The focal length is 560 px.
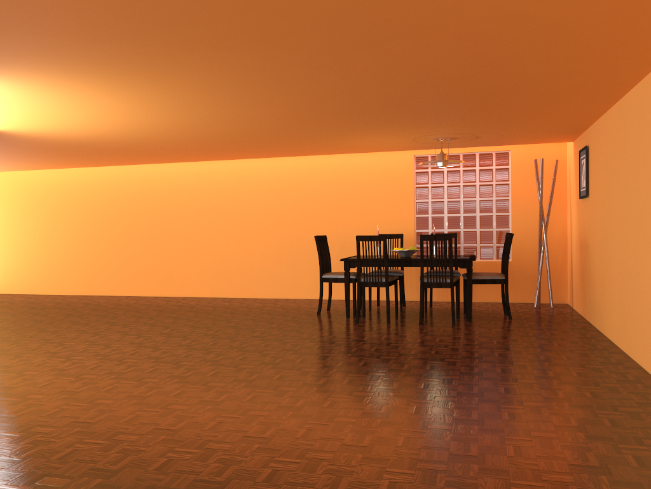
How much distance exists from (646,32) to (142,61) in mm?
2375

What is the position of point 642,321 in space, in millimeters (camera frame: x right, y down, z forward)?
(1903, 464, 3386)

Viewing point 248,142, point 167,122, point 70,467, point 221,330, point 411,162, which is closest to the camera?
point 70,467

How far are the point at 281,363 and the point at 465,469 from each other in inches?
71.2

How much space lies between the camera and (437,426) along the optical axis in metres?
2.43

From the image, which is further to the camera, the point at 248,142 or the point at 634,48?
the point at 248,142

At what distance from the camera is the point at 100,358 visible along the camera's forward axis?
3.88 m

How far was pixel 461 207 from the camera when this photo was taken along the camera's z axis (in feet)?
21.4

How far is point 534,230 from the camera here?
6295 mm

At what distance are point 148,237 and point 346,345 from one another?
4.32m

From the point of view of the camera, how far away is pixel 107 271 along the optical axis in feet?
25.5

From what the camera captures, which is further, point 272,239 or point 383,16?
point 272,239

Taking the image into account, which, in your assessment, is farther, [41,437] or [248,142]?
[248,142]

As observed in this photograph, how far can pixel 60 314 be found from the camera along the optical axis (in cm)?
604

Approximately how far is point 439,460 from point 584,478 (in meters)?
0.49

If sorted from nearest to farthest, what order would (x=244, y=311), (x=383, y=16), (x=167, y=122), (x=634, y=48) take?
(x=383, y=16) < (x=634, y=48) < (x=167, y=122) < (x=244, y=311)

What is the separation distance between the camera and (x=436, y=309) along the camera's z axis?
5972mm

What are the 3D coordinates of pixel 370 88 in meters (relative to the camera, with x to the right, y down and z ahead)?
(0.27, -0.95, 3.45)

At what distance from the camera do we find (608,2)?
2.18m

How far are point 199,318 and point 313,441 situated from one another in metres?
3.50

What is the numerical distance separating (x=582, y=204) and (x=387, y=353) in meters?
2.70

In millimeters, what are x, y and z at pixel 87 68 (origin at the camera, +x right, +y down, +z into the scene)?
(-1238, -914, 2933)

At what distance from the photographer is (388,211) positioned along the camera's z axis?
6717 millimetres
